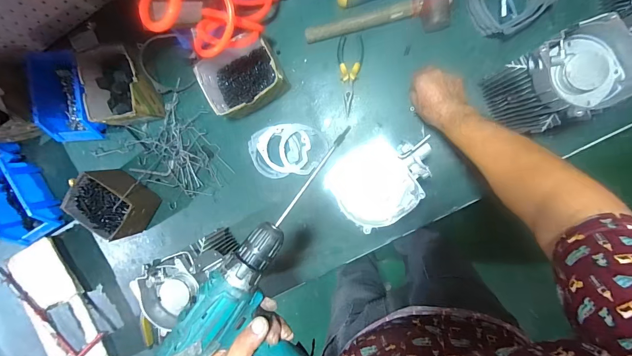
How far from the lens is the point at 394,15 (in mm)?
587

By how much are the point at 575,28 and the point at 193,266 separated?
0.639m

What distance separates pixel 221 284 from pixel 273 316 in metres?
0.087

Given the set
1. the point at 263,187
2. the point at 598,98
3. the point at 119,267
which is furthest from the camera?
the point at 119,267

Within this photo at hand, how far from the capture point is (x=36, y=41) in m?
0.678

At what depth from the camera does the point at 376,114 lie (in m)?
0.647

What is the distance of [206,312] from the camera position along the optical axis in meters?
0.336

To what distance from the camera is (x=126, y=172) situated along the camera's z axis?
73.5 centimetres

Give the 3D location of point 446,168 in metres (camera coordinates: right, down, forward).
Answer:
(0.268, -0.019, 0.637)

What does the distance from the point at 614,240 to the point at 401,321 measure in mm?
304

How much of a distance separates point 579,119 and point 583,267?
0.266 metres

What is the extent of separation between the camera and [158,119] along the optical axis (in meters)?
0.705

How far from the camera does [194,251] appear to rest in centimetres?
58.8

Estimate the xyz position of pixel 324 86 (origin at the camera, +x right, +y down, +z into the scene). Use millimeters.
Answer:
(18, -192, 651)

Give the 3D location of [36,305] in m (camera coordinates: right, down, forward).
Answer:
(-0.645, 0.293, 0.735)

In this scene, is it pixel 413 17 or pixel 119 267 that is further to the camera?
pixel 119 267

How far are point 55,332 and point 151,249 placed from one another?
0.986ft

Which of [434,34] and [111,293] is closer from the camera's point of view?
[434,34]

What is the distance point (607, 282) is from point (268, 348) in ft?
1.086

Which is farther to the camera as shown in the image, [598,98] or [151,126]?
[151,126]

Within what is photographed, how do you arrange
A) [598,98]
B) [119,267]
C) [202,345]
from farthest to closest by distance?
[119,267]
[598,98]
[202,345]

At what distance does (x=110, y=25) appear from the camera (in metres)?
0.724

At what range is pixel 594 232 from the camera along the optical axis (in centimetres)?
26.7
